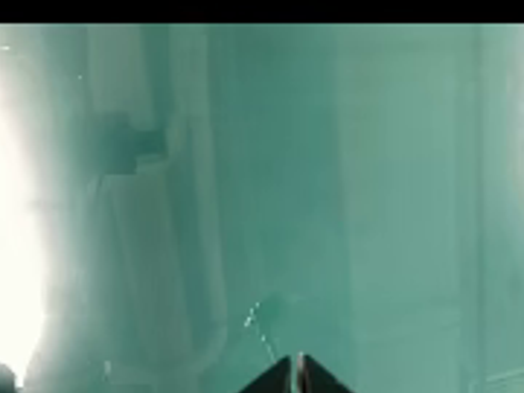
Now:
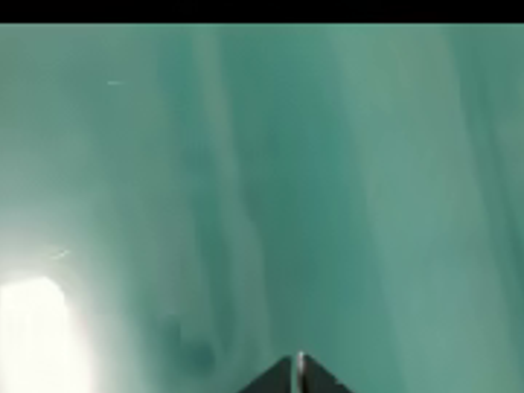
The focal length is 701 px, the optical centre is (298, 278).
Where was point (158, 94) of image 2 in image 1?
out of view
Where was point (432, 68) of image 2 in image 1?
out of view
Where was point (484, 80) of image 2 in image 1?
out of view
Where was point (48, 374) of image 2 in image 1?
out of view
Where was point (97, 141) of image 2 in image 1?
out of view
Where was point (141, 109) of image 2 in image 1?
out of view
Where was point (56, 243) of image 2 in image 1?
out of view
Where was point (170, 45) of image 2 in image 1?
out of view
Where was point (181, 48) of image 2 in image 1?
out of view
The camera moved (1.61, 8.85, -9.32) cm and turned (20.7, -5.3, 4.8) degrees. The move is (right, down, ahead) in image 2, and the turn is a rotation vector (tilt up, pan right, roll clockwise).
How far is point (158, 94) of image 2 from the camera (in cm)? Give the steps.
Same point in image 1: out of view, so can't triangulate
Estimated depth ~ 48.6 cm
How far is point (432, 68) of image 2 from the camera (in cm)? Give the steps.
Same point in image 1: out of view, so can't triangulate
Estimated depth ~ 52.2 cm
